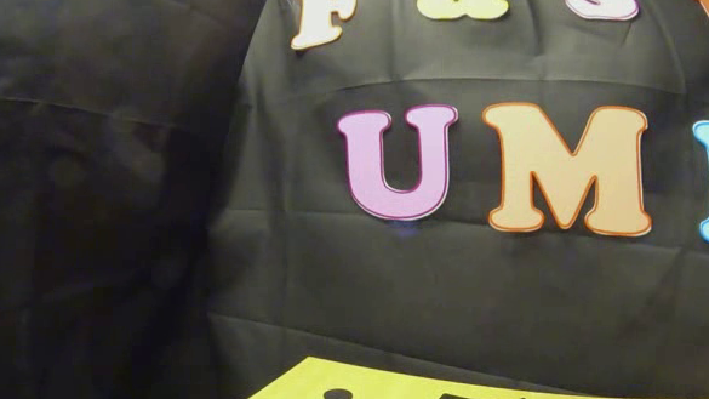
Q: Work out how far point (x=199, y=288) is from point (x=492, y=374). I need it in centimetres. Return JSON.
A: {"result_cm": 79.0}
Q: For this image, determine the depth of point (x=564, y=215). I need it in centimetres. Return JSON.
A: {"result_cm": 69.5}
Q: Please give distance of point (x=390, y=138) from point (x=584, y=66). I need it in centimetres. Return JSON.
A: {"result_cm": 50.6}
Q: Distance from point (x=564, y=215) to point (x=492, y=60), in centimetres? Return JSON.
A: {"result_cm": 41.8}
